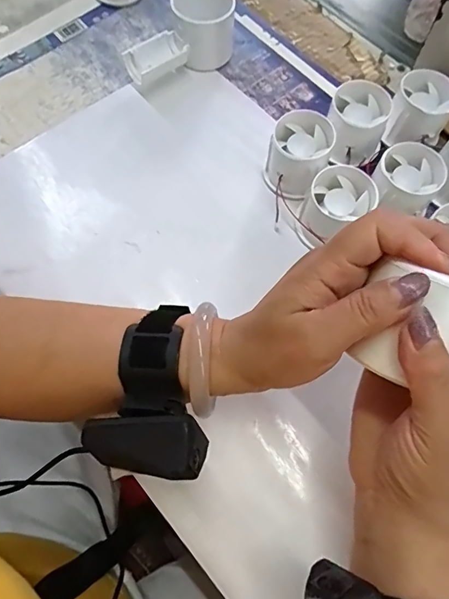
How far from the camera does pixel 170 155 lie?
39.8 cm

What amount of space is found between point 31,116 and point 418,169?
35.2 cm

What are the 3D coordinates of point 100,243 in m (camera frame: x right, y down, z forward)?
(-0.107, -0.048, 0.374)

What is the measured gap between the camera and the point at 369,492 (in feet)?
0.764

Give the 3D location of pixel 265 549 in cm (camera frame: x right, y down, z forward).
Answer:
(2.7, 16.3, 28.7)

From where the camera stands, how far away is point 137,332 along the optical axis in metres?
0.259

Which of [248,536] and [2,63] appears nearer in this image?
[248,536]

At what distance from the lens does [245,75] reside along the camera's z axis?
434mm

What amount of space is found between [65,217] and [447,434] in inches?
12.85

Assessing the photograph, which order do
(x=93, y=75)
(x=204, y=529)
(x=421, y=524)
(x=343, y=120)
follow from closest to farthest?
(x=421, y=524), (x=204, y=529), (x=343, y=120), (x=93, y=75)

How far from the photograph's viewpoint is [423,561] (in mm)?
213

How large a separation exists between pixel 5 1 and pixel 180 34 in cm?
21.6

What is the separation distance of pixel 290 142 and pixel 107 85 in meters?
0.203

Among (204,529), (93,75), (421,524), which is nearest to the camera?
(421,524)

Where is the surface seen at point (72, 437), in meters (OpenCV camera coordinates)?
(-0.163, 0.148, 0.472)

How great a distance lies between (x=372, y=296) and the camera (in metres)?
0.202

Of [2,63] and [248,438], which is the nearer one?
[248,438]

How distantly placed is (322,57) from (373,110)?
11.6cm

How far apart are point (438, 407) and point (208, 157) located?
0.294 meters

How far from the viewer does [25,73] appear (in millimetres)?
431

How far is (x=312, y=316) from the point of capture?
0.210 metres

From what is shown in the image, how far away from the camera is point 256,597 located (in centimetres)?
27.4
